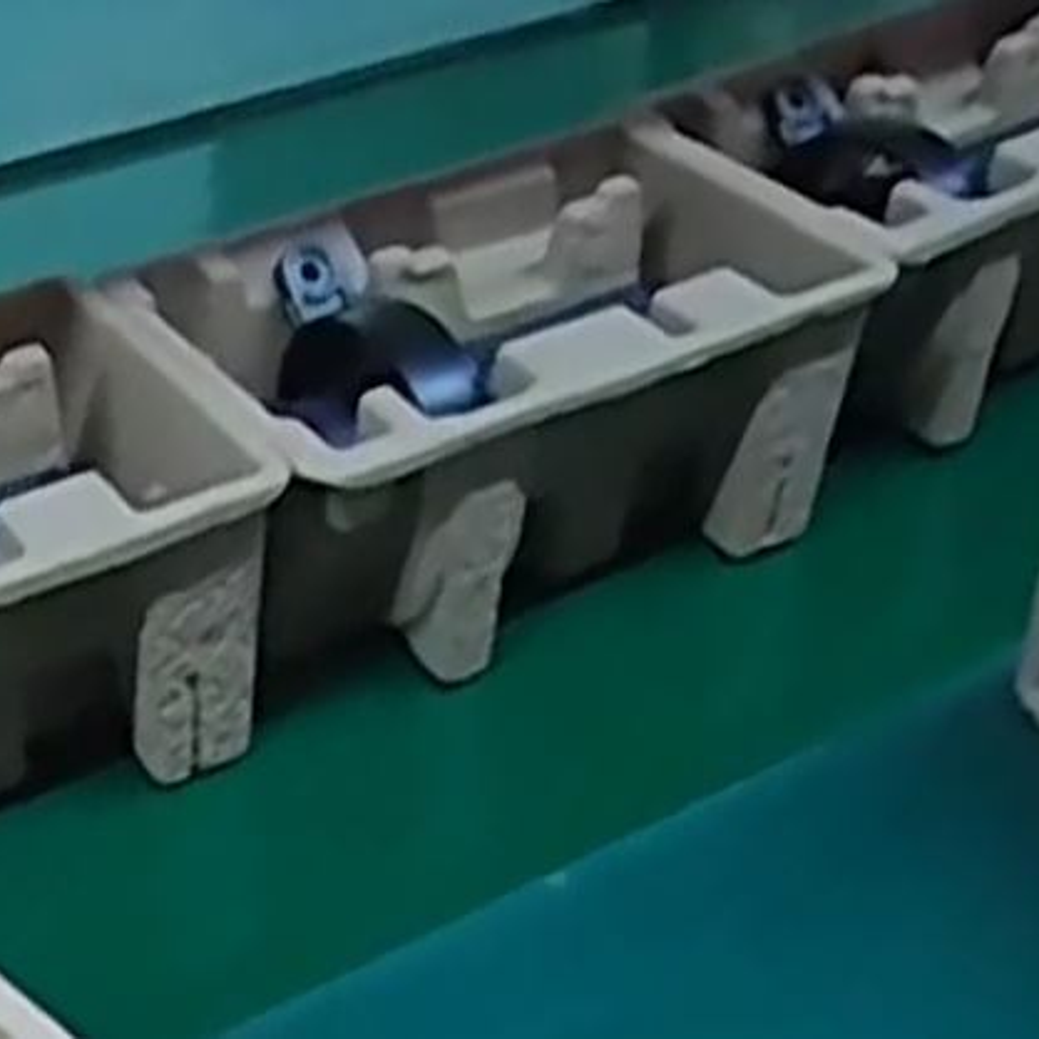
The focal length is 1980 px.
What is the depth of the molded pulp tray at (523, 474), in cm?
65.8
